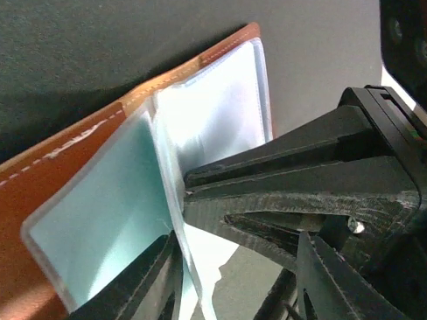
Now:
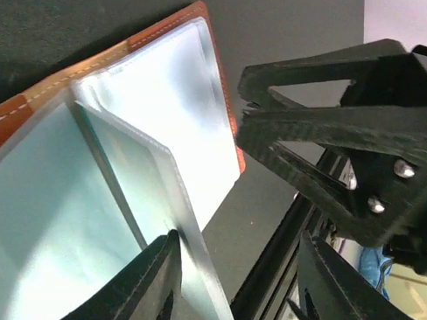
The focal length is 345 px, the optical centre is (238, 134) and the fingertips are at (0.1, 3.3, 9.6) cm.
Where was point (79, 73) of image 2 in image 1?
[161, 84]
